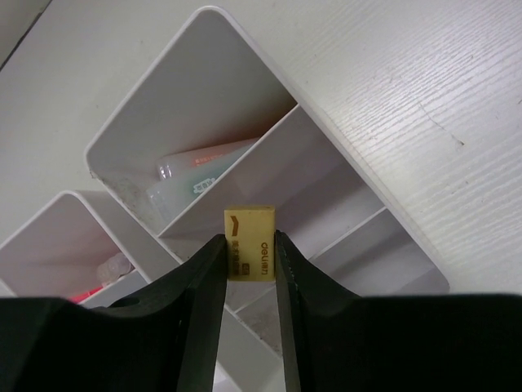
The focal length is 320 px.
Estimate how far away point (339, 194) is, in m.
0.228
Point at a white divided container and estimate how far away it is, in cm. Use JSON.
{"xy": [213, 90], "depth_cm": 15.3}
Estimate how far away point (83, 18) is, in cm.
36.1
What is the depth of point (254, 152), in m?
0.138
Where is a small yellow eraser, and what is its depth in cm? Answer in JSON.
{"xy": [249, 224], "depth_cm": 13.2}
